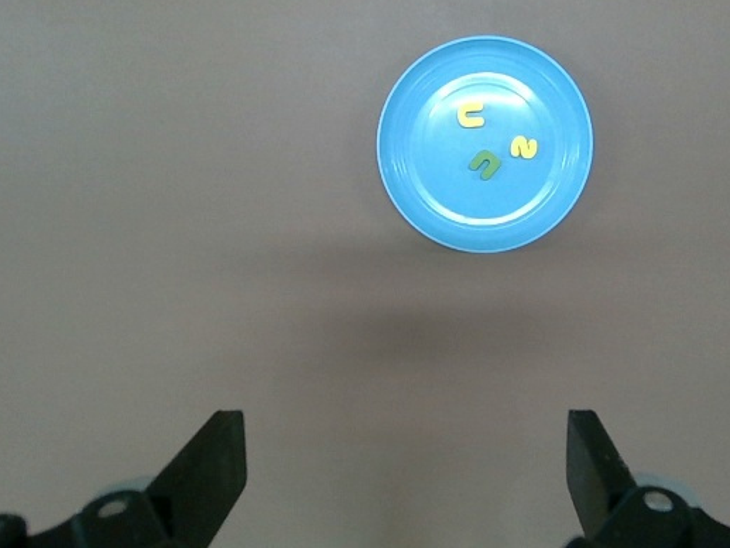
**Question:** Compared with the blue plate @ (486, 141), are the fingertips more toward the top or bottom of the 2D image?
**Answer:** The fingertips are closer to the bottom edge than the blue plate @ (486, 141).

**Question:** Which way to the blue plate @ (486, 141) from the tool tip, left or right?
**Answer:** Right, as far as I can tell.

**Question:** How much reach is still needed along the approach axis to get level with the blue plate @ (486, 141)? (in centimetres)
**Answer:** Around 36.4 centimetres forward.

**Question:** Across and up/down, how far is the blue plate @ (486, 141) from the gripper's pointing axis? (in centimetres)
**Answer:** Shift 5.1 centimetres right and 10.0 centimetres up.

